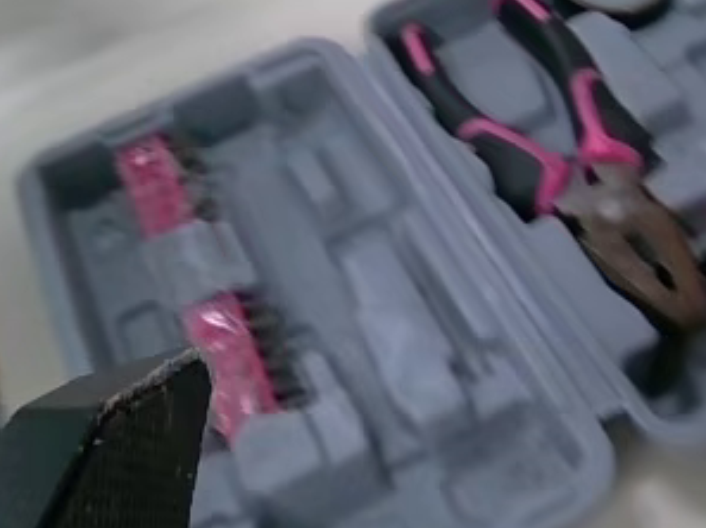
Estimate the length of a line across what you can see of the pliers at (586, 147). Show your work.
Actual size ~ 4.8 cm
Edges: (513, 208), (628, 113)
Size in pixels = sqrt((628 - 513)**2 + (208 - 113)**2) = 149 px
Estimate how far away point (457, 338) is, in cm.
26.1
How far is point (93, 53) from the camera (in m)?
0.381
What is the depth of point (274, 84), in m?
0.327
